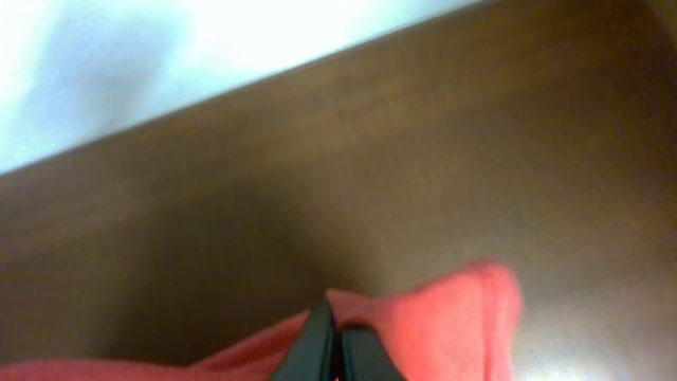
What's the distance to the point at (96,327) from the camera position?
Approx. 49 cm.
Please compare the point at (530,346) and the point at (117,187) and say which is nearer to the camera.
The point at (530,346).
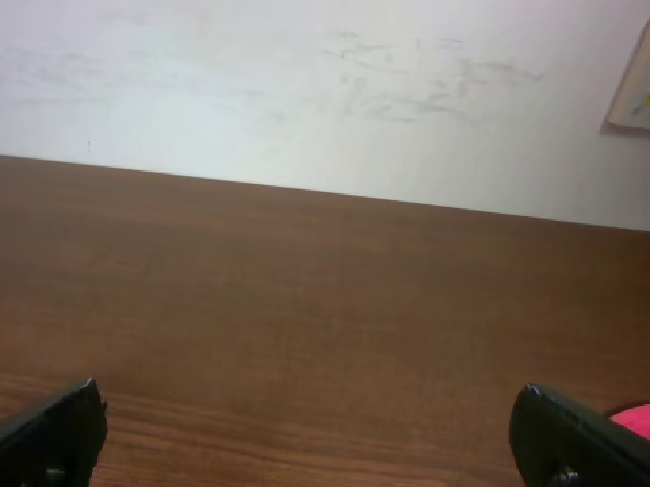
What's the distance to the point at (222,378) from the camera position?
Approx. 32 cm.
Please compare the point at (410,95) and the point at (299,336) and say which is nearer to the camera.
The point at (299,336).
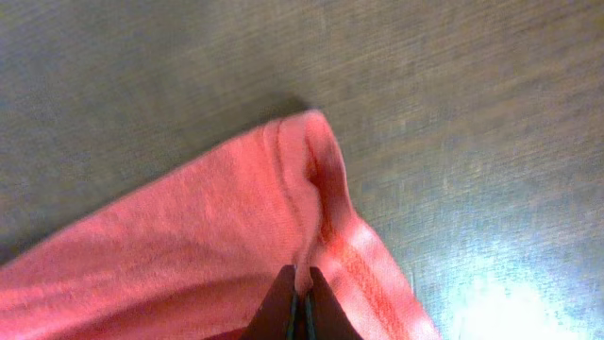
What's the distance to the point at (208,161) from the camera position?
Approx. 11 cm.
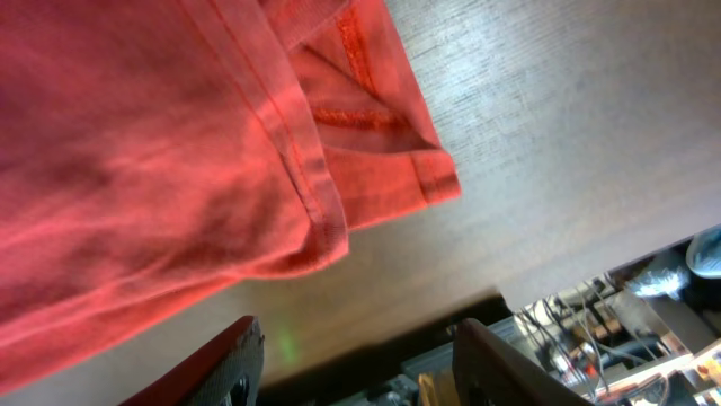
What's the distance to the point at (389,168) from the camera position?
Approx. 14 cm.
